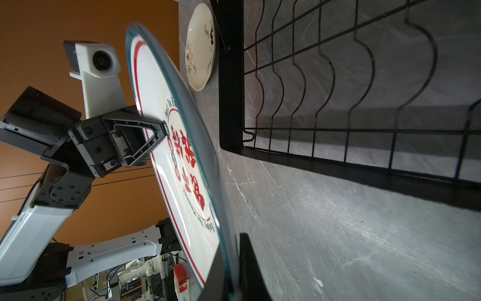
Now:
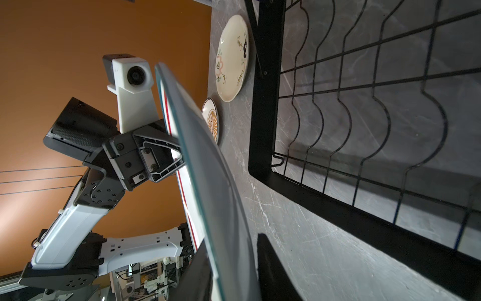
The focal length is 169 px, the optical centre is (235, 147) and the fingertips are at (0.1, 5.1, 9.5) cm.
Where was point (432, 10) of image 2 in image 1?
out of view
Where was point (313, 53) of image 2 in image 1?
[270, 27]
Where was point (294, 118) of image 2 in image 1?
[260, 93]
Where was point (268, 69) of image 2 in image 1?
[231, 45]
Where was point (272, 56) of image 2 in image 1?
[234, 32]
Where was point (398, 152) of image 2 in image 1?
[343, 100]
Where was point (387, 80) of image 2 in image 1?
[329, 36]
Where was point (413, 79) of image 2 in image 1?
[347, 31]
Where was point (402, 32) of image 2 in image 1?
out of view
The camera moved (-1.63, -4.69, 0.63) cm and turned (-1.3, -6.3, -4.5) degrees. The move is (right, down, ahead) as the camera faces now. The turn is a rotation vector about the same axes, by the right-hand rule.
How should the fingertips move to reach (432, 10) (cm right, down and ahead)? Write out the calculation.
In image 1: out of view, so can't triangulate
Estimated depth ≈ 14.4 cm
Right of the camera ≈ 16.8 cm
Down from the camera ≈ -10.8 cm
Offset = (right, down, depth) - fingertips = (16.8, -10.8, 14.4) - (0.1, 5.1, 9.5) = (16.7, -15.9, 4.9) cm
If I closed now, would that point be between the fingertips? no
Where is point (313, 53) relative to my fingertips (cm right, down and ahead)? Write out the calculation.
In image 1: (270, 27)
Lens distortion: small, but non-square pixels can throw off triangulation
Estimated depth ≈ 24.6 cm
Right of the camera ≈ 11.5 cm
Down from the camera ≈ -12.8 cm
Offset = (right, down, depth) - fingertips = (11.5, -12.8, 24.6) - (0.1, 5.1, 9.5) = (11.4, -17.9, 15.1) cm
If I closed now, would that point be between the fingertips? no
